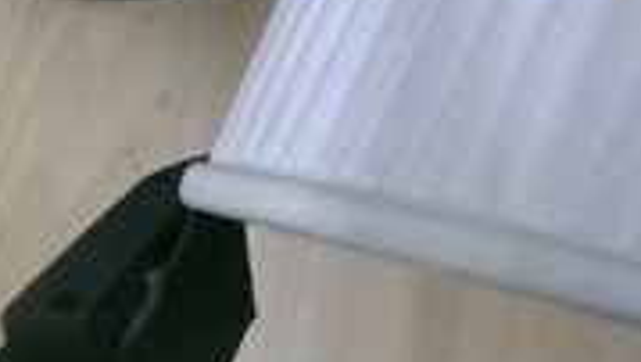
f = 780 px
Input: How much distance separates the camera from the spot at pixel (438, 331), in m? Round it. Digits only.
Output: 0.18
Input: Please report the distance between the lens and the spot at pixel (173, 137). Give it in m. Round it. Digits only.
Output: 0.20
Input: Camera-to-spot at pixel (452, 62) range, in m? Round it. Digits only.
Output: 0.06
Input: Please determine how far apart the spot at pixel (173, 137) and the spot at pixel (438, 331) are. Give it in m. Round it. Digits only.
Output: 0.08
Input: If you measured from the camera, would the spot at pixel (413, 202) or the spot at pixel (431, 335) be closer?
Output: spot at pixel (413, 202)
